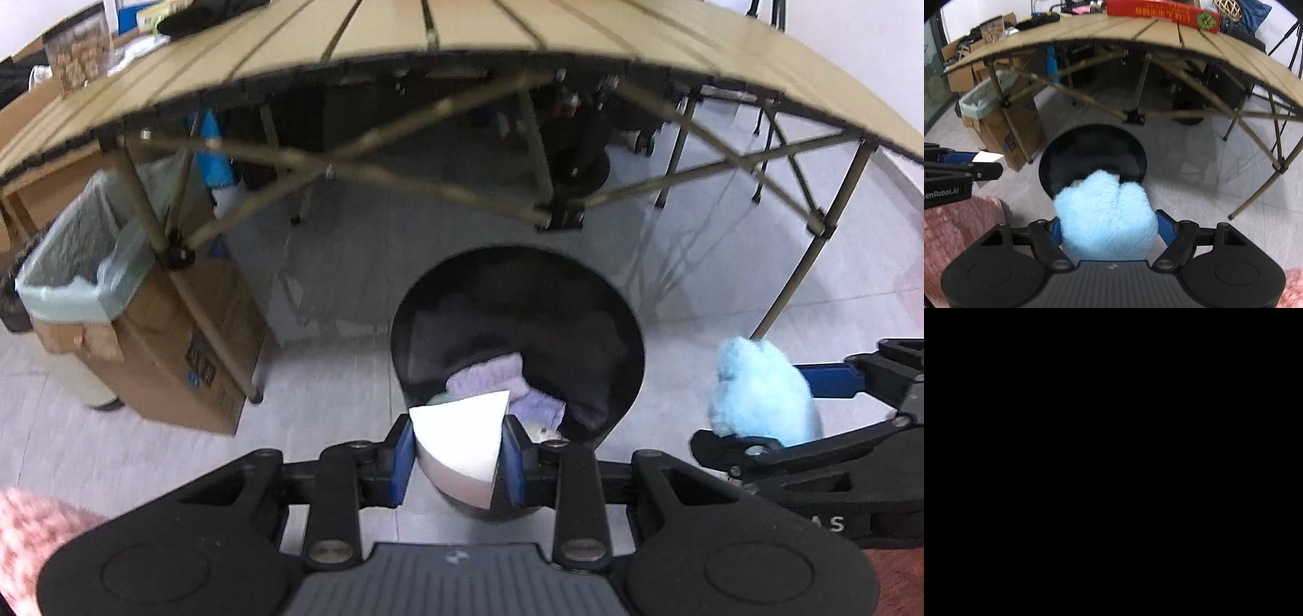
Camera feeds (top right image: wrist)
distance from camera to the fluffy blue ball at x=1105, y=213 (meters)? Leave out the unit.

0.109

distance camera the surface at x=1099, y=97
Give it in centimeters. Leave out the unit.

95.1

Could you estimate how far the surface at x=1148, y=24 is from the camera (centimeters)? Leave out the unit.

27.2

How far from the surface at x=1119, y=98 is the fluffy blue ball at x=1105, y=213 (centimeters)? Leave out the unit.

93.6

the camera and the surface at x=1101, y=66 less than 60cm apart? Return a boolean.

false

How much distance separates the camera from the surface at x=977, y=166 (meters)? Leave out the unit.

0.126

